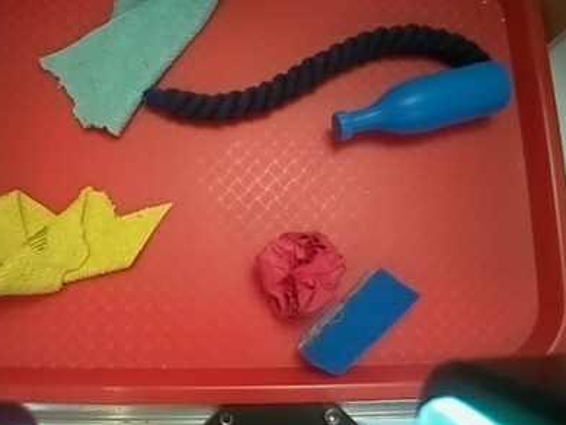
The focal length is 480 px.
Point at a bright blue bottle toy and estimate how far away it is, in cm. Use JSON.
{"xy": [425, 106], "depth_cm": 28.3}
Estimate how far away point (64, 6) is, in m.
0.309
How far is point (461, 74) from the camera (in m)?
0.289
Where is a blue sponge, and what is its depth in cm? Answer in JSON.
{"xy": [360, 322], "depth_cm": 26.9}
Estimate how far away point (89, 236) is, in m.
0.285
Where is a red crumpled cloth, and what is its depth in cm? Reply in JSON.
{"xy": [301, 271], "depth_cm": 25.7}
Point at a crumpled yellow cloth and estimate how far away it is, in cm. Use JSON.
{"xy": [18, 246], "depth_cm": 27.4}
